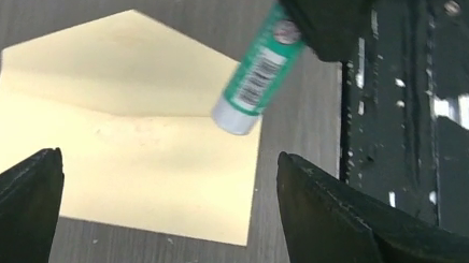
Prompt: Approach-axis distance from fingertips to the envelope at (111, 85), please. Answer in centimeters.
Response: 17.0

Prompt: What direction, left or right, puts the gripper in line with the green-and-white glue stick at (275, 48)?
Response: right

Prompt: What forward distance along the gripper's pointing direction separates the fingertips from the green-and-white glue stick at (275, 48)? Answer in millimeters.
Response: 44

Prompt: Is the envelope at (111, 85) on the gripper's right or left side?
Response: left

